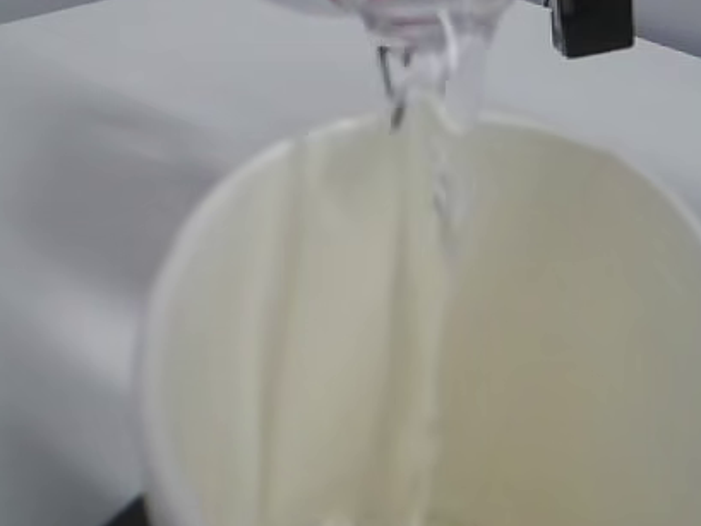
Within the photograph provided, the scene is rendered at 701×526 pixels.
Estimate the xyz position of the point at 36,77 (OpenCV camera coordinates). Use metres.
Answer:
(-0.142, -0.084, 0.396)

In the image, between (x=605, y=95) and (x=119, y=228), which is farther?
(x=605, y=95)

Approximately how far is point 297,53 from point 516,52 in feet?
0.49

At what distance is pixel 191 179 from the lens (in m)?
0.34

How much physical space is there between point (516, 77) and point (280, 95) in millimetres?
152

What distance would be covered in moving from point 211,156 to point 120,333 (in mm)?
118

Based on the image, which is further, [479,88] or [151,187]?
[479,88]

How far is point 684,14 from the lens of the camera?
0.57 m

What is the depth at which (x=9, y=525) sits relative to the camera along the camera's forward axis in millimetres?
202

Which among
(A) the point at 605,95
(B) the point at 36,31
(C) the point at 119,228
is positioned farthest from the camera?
(A) the point at 605,95

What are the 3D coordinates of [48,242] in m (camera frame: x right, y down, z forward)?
(-0.101, -0.007, 0.294)

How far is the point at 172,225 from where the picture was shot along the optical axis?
31.2 cm

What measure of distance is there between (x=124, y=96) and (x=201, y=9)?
0.13m

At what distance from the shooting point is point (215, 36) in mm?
469

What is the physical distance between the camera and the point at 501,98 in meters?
0.46

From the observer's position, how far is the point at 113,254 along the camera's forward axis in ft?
0.96

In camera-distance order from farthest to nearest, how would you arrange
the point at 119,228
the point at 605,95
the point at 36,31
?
the point at 605,95
the point at 36,31
the point at 119,228

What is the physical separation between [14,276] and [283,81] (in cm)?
19.9

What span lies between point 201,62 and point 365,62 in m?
0.09

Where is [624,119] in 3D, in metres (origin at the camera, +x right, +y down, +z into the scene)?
(0.153, -0.080, 0.460)

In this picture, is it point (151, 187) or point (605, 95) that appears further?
point (605, 95)

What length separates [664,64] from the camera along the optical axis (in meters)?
0.55

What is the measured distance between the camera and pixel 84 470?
21.7cm
